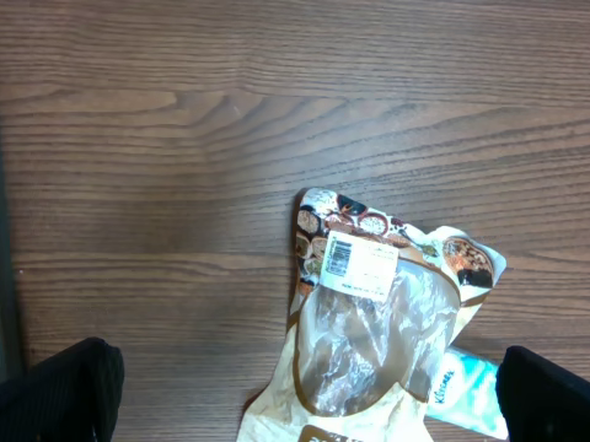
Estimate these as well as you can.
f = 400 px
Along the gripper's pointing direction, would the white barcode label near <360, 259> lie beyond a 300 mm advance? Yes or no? No
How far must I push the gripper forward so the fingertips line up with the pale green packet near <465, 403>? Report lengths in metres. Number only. 0.142
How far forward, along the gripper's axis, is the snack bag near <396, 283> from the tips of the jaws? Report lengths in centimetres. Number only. 15.5
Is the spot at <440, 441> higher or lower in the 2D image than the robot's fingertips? Lower
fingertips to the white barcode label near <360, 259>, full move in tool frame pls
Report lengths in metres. right: 0.036 / down: 0.069 / forward: 0.161
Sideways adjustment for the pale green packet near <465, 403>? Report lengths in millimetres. right: 121
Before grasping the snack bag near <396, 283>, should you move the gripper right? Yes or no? Yes
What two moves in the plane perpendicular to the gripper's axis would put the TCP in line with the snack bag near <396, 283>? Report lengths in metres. right: 0.061 / down: 0.084
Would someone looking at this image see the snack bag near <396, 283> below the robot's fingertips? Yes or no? No
